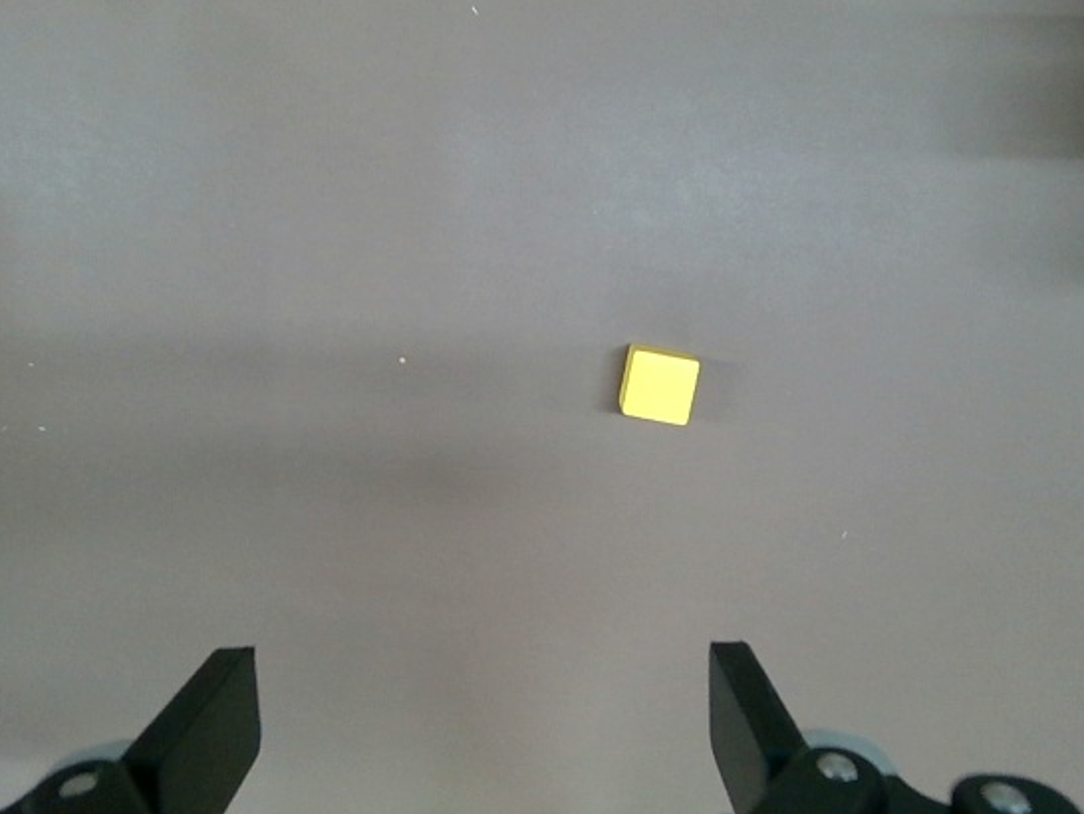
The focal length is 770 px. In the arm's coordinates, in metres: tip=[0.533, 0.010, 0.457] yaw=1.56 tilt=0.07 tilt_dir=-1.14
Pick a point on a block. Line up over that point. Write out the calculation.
Block: at (660, 386)
Where the gripper would land: (551, 369)
Gap right in the image ≈ 0.082 m
Gap up in the image ≈ -0.006 m
Image right, in the arm's axes = (cos(yaw), sin(yaw)) = (cos(1.56), sin(1.56)) = (0.011, 1.000)
Image up, in the arm's axes = (-sin(yaw), cos(yaw)) = (-1.000, 0.011)
Move = gap right × image right + gap up × image up = 0.082 × (0.011, 1.000) + (-0.006) × (-1.000, 0.011) = (0.007, 0.082) m
Target = tip + move = (0.533, 0.010) + (0.007, 0.082) = (0.540, 0.092) m
Length of the move = √(0.007² + 0.082²) = 0.082 m
Lined up already (within 0.02 m)? 0.082 ≥ 0.02, so no
